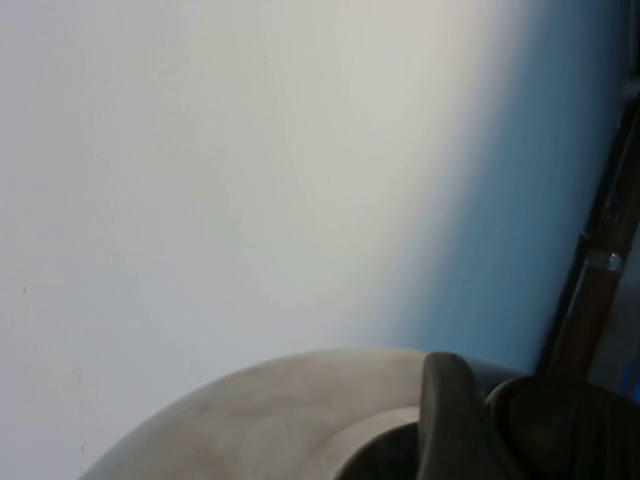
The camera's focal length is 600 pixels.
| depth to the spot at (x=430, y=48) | 55.6 centimeters |
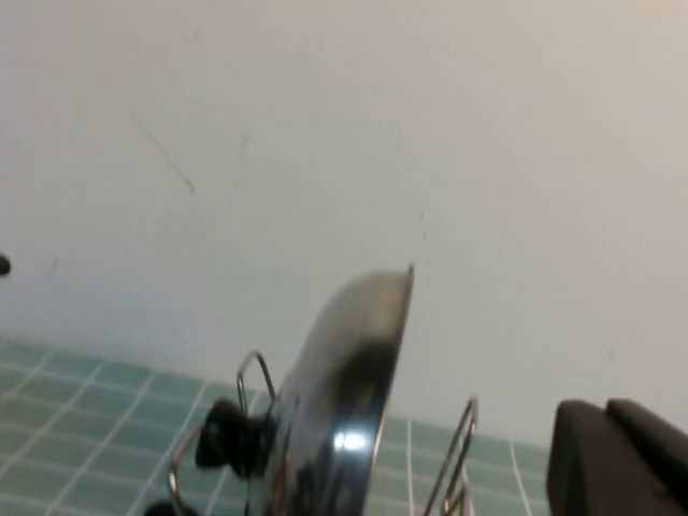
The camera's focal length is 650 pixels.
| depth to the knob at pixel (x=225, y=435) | 34.7 centimeters |
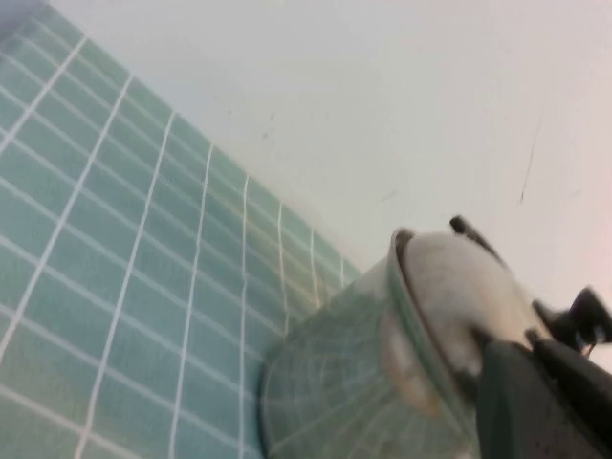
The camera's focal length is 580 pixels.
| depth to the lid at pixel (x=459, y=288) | 33.9 centimeters |
